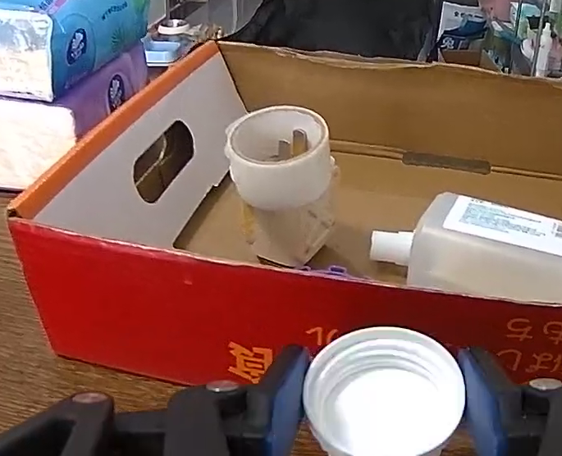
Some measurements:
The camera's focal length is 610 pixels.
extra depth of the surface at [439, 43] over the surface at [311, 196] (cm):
223.2
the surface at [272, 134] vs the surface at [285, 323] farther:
surface at [272, 134]
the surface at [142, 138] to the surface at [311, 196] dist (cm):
9.4
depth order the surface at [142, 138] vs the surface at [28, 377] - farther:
surface at [142, 138]
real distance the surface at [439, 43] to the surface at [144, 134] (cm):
243.5
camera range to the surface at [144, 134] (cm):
30.1
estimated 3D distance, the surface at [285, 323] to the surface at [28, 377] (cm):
12.2
